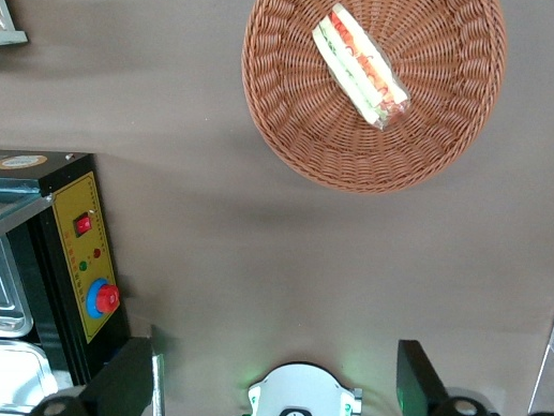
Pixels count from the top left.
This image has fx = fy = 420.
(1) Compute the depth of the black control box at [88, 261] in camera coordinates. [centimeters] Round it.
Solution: 58 centimeters
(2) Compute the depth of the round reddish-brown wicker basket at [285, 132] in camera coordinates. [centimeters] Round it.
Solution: 52 centimeters
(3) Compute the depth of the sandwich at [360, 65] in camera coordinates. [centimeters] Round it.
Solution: 42 centimeters
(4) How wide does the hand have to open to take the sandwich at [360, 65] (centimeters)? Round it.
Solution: 5 centimeters
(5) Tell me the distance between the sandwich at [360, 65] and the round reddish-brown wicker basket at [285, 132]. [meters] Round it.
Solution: 0.14 meters
